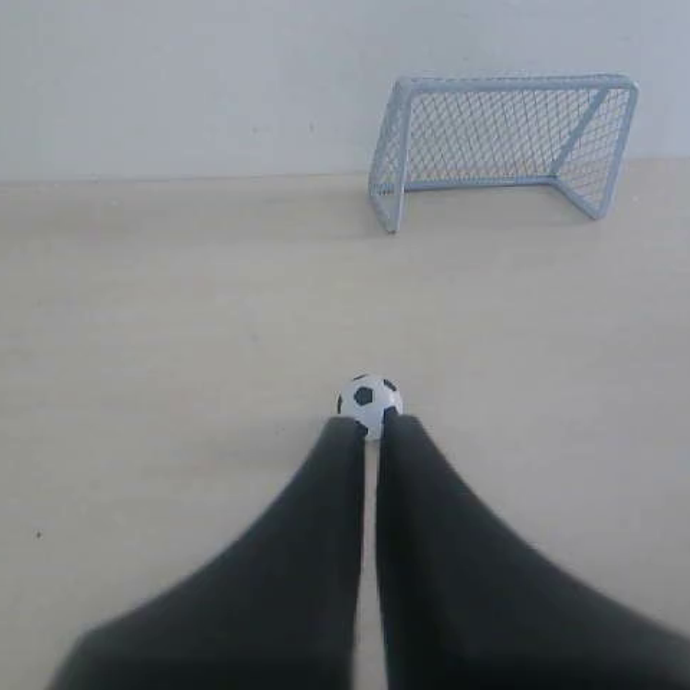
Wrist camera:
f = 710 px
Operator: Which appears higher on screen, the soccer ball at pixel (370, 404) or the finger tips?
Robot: The soccer ball at pixel (370, 404) is higher in the picture.
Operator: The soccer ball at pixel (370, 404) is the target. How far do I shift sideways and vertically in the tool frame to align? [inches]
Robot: You'd move 0.1 in to the left and 4.0 in down.
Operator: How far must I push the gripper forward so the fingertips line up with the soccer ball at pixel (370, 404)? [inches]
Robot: Estimated 8.9 in.
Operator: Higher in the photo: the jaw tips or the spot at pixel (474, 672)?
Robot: The jaw tips are higher in the photo.
